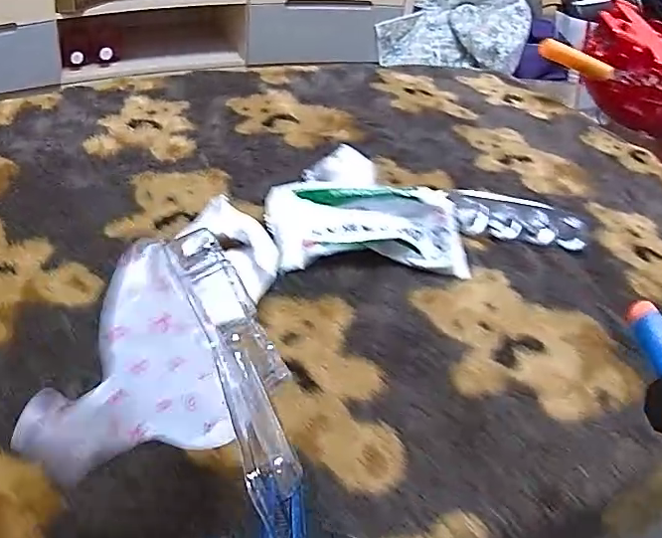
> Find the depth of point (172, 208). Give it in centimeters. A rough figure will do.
40
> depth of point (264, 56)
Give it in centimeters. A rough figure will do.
163
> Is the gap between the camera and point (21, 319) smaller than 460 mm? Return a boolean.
True
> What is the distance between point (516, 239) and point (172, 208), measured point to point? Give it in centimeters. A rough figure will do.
23
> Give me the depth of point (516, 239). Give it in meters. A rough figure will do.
0.41
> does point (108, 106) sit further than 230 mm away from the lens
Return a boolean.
True
